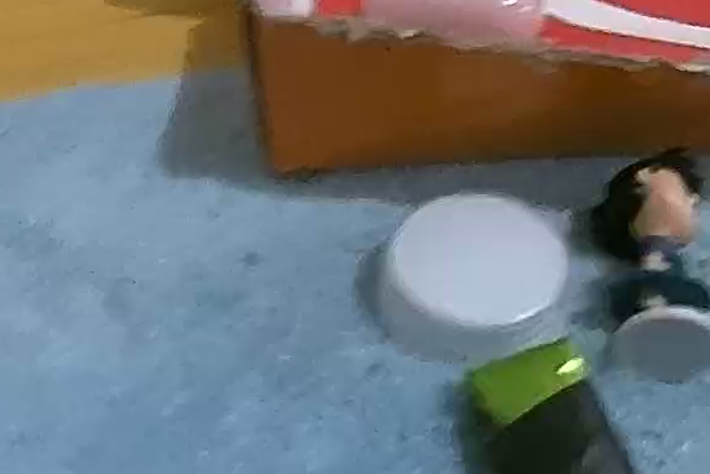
Query: Which direction, left or right, would you tug the dark-haired figurine to get it farther from the middle of the image?
Result: Right
Query: Consider two statements: the dark-haired figurine is to the right of the white lid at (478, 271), and the dark-haired figurine is to the left of the white lid. Which statement holds, the first claim or the second claim?
Result: The first claim
Query: If this photo were printed as a transparency, would the white lid appear on the right or left when viewed face-down?
Result: Left
